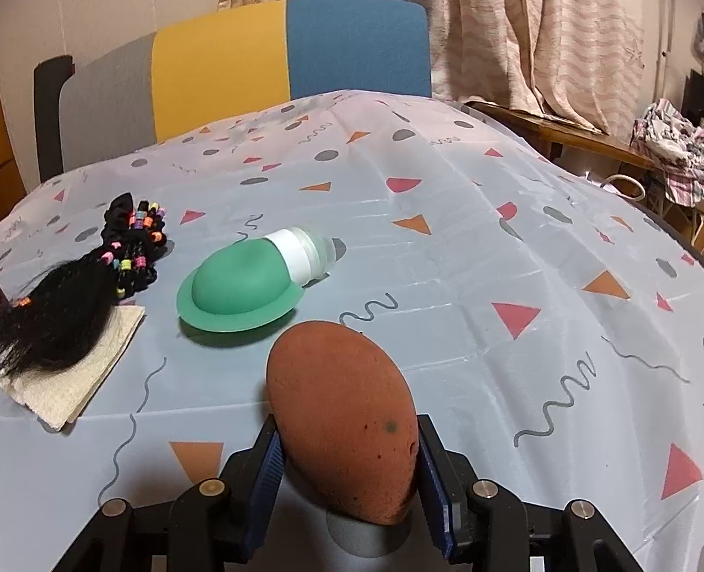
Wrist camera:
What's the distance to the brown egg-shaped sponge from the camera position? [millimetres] About 92 mm from the camera.
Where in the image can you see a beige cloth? (x=74, y=384)
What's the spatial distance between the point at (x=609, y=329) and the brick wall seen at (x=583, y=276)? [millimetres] I'd need a view that shows the brick wall, and this one doesn't.
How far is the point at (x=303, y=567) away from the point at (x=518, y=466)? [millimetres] 89 mm or so.
